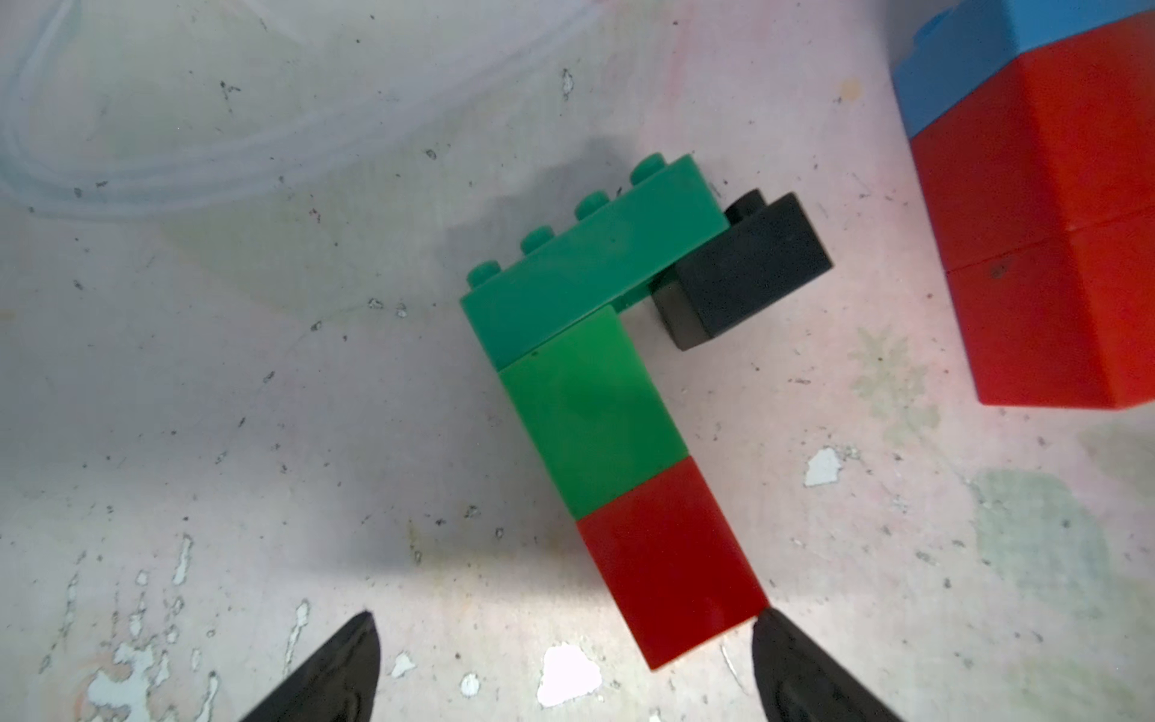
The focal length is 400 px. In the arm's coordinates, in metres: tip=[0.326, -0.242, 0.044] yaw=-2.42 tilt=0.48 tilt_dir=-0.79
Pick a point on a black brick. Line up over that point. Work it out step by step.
Black brick: at (749, 268)
Where the gripper would land: (568, 559)
Gap right in the image: about 0.043 m
Gap up in the image: about 0.075 m
Image right, in the arm's axes = (cos(yaw), sin(yaw)) = (cos(-2.42), sin(-2.42)) = (-0.751, -0.661)
Image up, in the arm's axes = (-sin(yaw), cos(yaw)) = (0.661, -0.751)
Move = gap right * image right + gap up * image up = 0.043 * (-0.751, -0.661) + 0.075 * (0.661, -0.751) = (0.017, -0.085) m
Goal = tip + move = (0.326, -0.242) + (0.017, -0.085) = (0.343, -0.327) m
Distance to move = sqrt(0.017^2 + (-0.085)^2) = 0.087 m
Lined up before the move (within 0.02 m)? 0.087 >= 0.02, so no
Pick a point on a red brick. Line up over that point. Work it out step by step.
Red brick: at (672, 556)
Where the gripper would land: (568, 559)
Gap right in the image: about 0.024 m
Gap up in the image: about 0.015 m
Image right, in the arm's axes = (cos(yaw), sin(yaw)) = (cos(-2.42), sin(-2.42)) = (-0.751, -0.661)
Image up, in the arm's axes = (-sin(yaw), cos(yaw)) = (0.661, -0.751)
Move = gap right * image right + gap up * image up = 0.024 * (-0.751, -0.661) + 0.015 * (0.661, -0.751) = (-0.008, -0.027) m
Goal = tip + move = (0.326, -0.242) + (-0.008, -0.027) = (0.318, -0.269) m
Distance to move = sqrt((-0.008)^2 + (-0.027)^2) = 0.028 m
Lined up before the move (within 0.02 m)? 0.028 >= 0.02, so no
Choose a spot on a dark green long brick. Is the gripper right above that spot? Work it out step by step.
Dark green long brick: at (588, 263)
Where the gripper would land: (568, 559)
Gap right in the image: about 0.006 m
Gap up in the image: about 0.076 m
Image right, in the arm's axes = (cos(yaw), sin(yaw)) = (cos(-2.42), sin(-2.42)) = (-0.751, -0.661)
Image up, in the arm's axes = (-sin(yaw), cos(yaw)) = (0.661, -0.751)
Move = gap right * image right + gap up * image up = 0.006 * (-0.751, -0.661) + 0.076 * (0.661, -0.751) = (0.046, -0.061) m
Goal = tip + move = (0.326, -0.242) + (0.046, -0.061) = (0.372, -0.303) m
Distance to move = sqrt(0.046^2 + (-0.061)^2) = 0.076 m
Lined up (within 0.02 m)? 0.076 >= 0.02, so no
